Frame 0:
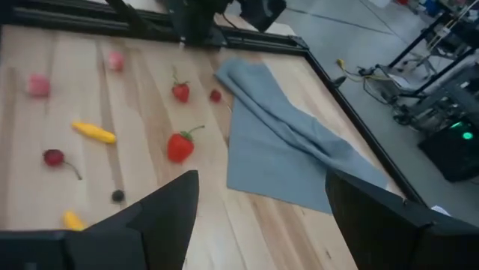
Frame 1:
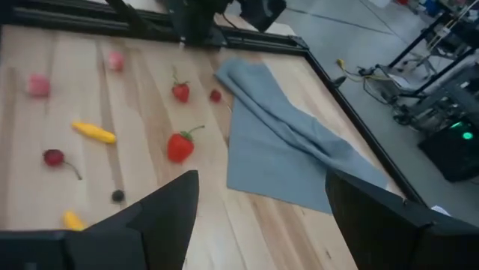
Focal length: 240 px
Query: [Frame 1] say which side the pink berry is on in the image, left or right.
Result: Left
